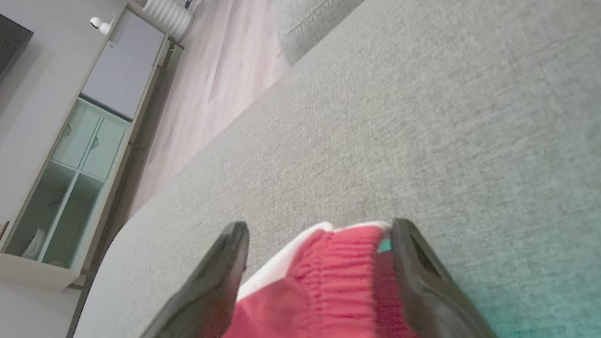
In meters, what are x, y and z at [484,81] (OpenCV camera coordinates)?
(0.069, -0.033, 0.134)

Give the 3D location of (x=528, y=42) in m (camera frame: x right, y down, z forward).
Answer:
(0.082, -0.046, 0.127)

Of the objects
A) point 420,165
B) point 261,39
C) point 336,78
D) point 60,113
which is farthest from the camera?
point 60,113

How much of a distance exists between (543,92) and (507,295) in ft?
0.219

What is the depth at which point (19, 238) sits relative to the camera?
1.712 m

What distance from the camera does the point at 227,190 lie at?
0.270 meters

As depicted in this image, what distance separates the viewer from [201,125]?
68.37 inches

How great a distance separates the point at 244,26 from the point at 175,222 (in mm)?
1733

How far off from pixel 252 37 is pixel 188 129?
558mm

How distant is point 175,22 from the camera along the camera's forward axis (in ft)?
9.999

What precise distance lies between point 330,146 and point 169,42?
3017 mm

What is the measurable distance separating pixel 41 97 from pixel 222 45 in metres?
1.232

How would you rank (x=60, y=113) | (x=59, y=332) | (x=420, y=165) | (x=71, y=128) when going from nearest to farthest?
(x=420, y=165)
(x=59, y=332)
(x=71, y=128)
(x=60, y=113)

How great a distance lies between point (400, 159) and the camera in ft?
0.482

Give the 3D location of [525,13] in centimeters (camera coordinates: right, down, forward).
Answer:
(8.5, -5.9, 13.5)

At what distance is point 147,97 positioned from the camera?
248.4cm

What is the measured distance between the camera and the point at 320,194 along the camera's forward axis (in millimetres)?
176

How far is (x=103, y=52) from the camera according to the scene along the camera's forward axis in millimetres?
2391

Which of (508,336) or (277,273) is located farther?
(277,273)

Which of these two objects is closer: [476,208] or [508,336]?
[508,336]

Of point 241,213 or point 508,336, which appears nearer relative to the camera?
point 508,336

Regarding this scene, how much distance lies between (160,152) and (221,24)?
88.2cm

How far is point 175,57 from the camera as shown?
304.3 cm
